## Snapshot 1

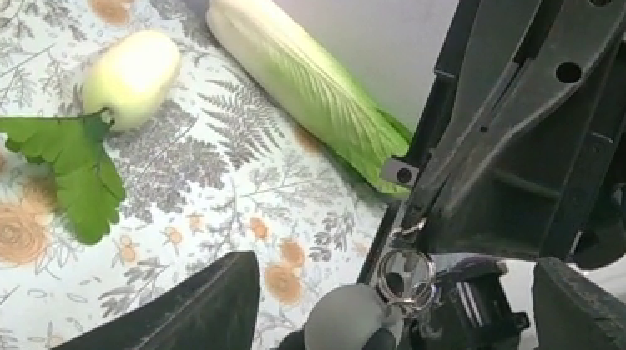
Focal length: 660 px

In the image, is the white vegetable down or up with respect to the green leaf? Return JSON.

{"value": "up"}

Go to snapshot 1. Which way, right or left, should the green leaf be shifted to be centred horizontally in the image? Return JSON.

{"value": "right"}

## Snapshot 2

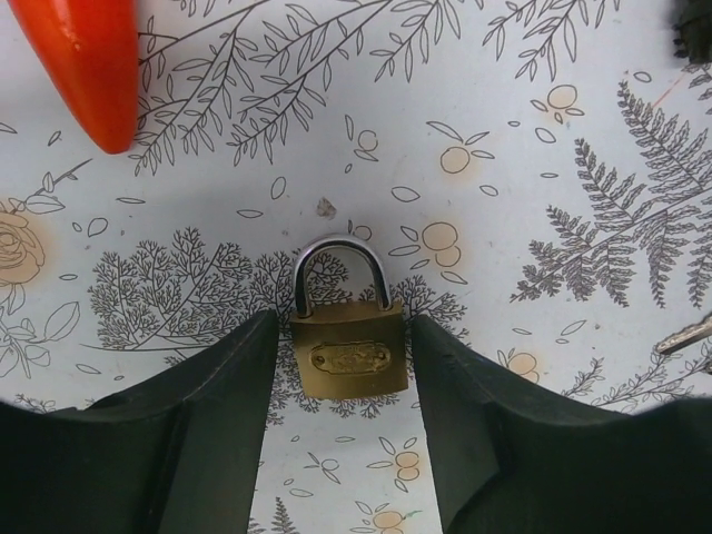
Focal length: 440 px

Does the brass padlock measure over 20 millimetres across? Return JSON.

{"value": true}

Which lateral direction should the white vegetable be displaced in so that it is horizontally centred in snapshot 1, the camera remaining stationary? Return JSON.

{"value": "right"}

